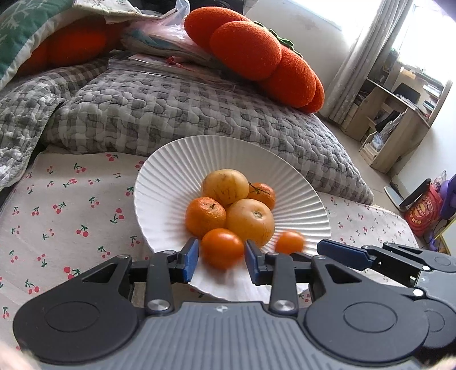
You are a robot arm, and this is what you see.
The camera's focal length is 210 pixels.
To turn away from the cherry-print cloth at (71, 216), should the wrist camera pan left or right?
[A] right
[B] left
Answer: [A] right
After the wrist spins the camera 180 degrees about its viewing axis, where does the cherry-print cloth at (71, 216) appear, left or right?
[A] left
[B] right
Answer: [B] right
